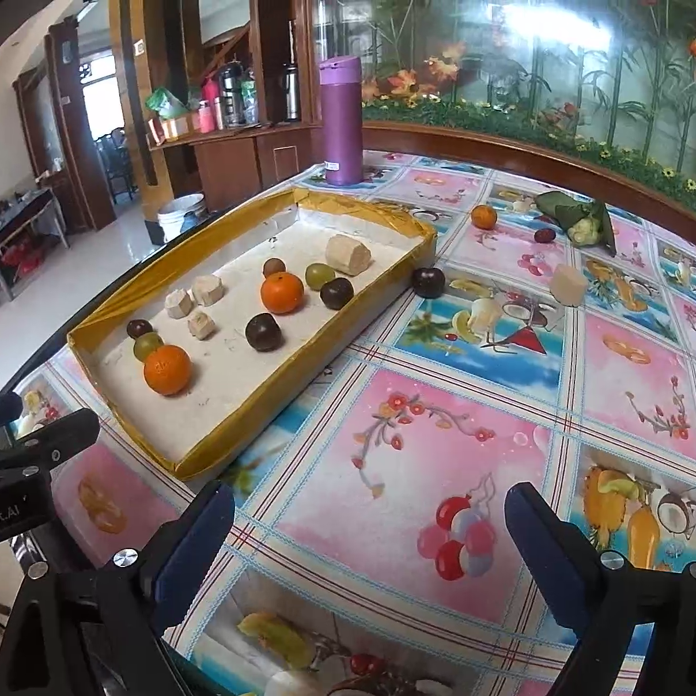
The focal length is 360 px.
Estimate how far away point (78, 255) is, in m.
2.235
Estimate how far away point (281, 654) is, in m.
0.121
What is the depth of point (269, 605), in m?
0.137
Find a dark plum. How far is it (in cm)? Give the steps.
Location: (428, 281)
Edges: (411, 283), (446, 283)
Apparent size = 446 - 411 = 35 px
Real size ≈ 2.9 cm
Distance from the camera = focal length * real size / apparent size = 360 * 2.9 / 35 = 29.8 cm
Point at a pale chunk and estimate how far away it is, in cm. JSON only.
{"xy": [566, 283], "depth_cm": 27.2}
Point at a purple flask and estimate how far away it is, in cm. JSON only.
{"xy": [341, 121], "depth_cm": 42.2}
